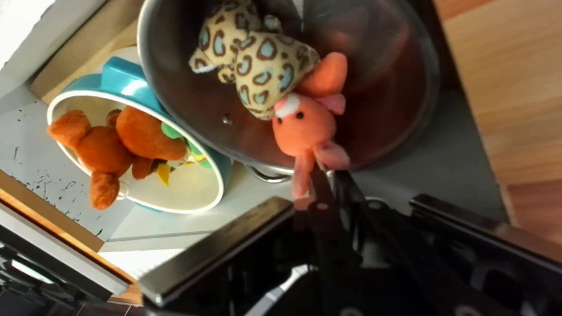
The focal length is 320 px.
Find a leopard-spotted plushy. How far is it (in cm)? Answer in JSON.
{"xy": [262, 60], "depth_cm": 15.9}
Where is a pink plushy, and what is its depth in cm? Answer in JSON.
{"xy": [303, 120], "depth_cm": 17.4}
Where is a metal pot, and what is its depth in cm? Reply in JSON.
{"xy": [391, 89], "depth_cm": 16.4}
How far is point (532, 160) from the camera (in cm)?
9.3
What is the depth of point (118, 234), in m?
0.313
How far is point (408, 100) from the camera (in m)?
0.152
